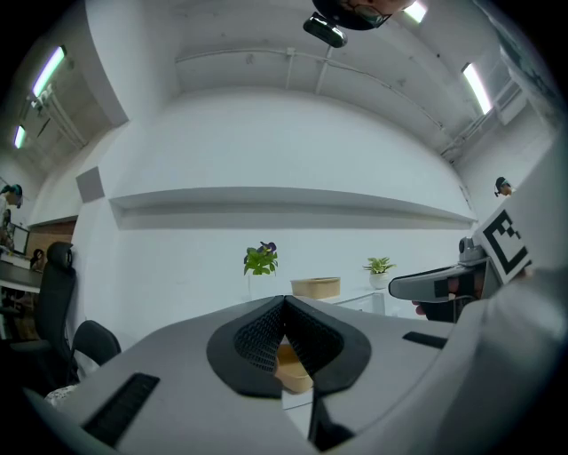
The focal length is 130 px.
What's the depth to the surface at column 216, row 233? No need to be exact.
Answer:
That's 27 in.
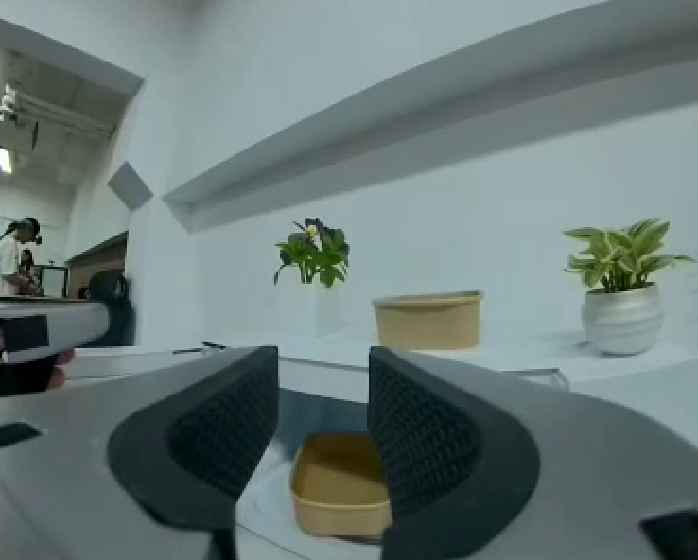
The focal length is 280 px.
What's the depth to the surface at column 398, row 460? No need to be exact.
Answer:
That's 4 in.
